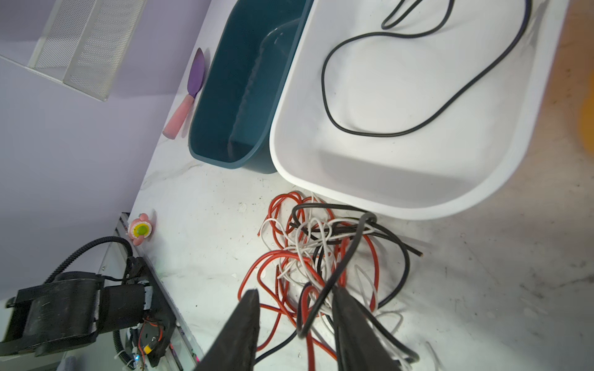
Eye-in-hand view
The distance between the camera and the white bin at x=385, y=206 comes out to 11.8 centimeters.
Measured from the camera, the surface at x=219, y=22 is 49.7 centimeters away.
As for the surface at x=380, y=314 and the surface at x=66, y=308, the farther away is the surface at x=66, y=308.
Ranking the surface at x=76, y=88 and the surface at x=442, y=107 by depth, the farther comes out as the surface at x=76, y=88.
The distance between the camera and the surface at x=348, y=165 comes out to 20.6 centimeters.
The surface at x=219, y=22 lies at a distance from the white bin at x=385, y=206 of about 57.4 centimeters.
